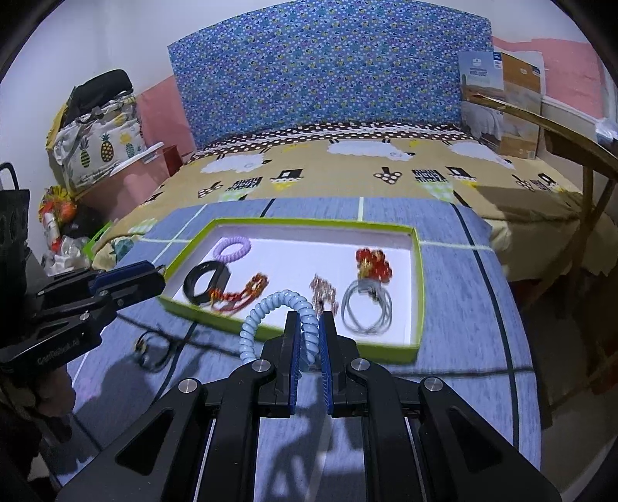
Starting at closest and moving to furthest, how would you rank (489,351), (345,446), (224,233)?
(345,446) < (489,351) < (224,233)

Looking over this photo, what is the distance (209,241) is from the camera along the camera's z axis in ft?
1.07

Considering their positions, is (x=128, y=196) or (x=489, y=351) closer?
(x=489, y=351)

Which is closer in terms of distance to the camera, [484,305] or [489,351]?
[489,351]

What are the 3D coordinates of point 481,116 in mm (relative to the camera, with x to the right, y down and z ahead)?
(867, -708, 778)

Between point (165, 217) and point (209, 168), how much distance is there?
1.870 feet

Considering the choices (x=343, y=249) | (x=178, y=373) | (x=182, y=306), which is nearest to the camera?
(x=178, y=373)

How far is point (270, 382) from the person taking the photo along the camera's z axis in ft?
0.23

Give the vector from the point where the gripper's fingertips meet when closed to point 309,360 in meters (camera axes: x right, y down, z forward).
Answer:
(0.000, 0.015, -0.015)

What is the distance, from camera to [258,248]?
311 mm

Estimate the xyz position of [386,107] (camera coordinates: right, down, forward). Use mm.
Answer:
(440, -839, 1069)

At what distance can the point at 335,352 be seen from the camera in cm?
8.1

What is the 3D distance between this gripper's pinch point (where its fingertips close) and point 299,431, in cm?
9.0

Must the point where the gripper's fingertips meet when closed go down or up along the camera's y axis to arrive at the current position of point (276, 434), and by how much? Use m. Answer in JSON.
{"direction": "down", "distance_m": 0.092}

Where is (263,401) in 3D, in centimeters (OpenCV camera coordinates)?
(-1.3, 4.3, 6.1)

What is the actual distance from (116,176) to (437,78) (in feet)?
5.59

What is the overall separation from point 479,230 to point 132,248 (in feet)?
1.96

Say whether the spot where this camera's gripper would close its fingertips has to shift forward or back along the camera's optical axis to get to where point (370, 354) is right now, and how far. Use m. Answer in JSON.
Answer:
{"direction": "forward", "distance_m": 0.037}

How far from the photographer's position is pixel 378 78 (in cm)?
96.1

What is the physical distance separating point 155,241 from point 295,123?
1.13 meters

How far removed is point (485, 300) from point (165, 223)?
0.55 metres

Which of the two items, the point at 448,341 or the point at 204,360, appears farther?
the point at 204,360

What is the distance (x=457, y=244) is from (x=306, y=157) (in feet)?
2.29

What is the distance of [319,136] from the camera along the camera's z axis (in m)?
1.05

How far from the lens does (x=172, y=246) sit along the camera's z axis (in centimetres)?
36.0

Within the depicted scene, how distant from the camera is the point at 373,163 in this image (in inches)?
27.83

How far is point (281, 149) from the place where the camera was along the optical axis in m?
0.96
